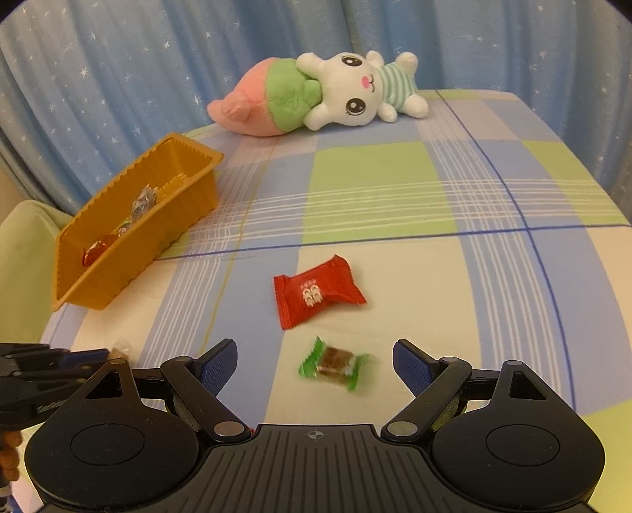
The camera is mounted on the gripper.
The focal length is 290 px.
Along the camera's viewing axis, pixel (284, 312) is 0.231 m out.
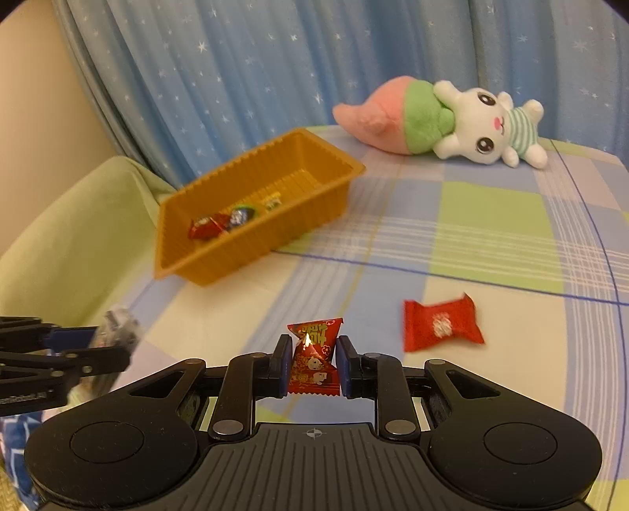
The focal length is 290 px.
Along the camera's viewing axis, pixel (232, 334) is 0.294 m out.
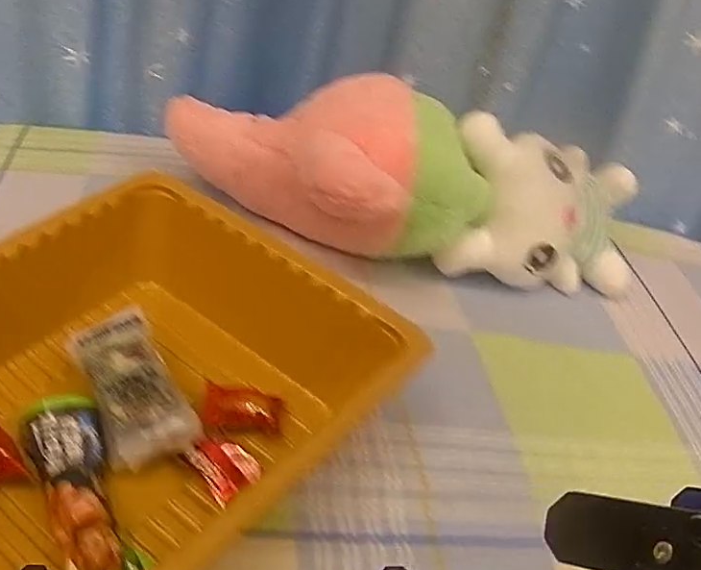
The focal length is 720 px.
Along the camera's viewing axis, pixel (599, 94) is 0.774 m out.
